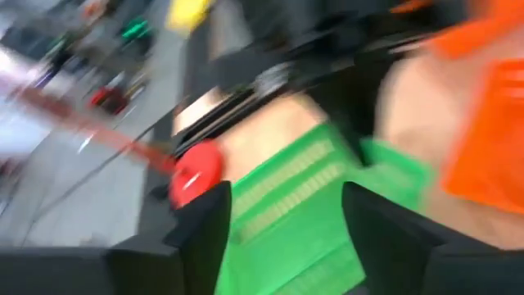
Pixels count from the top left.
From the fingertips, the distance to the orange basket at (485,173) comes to 11.1in.
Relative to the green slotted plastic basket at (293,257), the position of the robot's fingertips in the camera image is higher.
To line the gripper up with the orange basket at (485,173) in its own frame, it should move 8.8in right and 2.5in down.
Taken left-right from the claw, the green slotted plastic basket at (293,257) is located 0.6in right.
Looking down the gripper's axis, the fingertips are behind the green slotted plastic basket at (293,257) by 3.3in.
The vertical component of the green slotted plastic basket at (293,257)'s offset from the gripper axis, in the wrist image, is 4.3in down.
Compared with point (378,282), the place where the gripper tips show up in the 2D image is higher.
